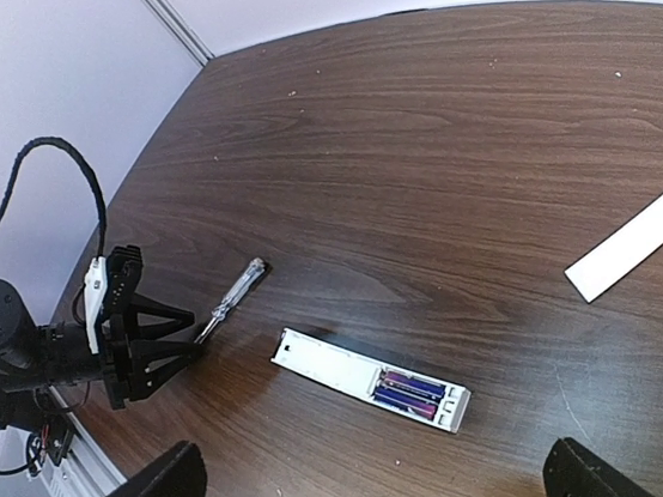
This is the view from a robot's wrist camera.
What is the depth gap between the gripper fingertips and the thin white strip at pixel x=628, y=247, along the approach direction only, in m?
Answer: 0.171 m
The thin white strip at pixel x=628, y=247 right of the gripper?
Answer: Yep
